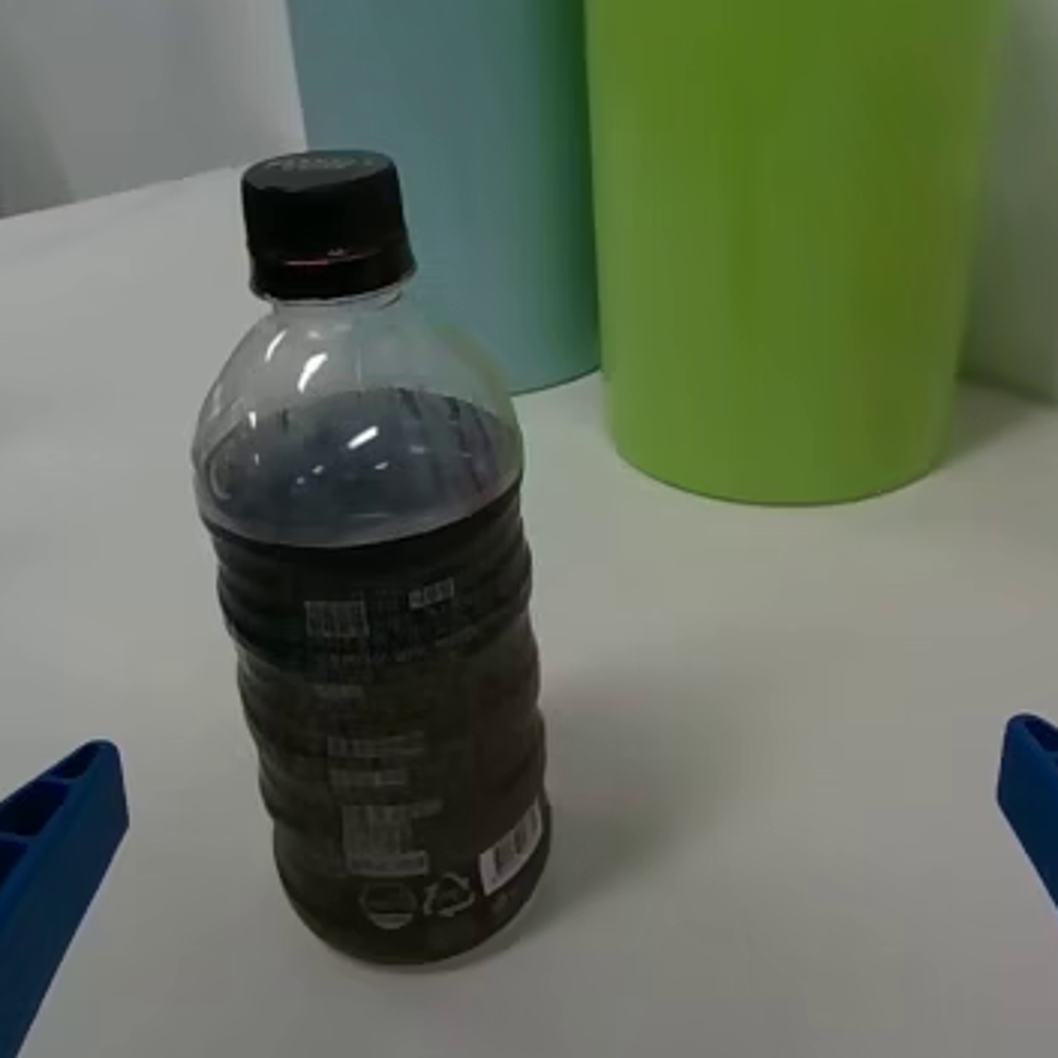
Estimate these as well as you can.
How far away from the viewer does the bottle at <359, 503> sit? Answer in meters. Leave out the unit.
0.223
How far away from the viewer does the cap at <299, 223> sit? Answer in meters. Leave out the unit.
0.215
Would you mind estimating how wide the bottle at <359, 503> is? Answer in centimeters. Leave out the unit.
6.3
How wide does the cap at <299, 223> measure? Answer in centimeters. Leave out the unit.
2.9
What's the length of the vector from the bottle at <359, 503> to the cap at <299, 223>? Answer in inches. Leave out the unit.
2.1
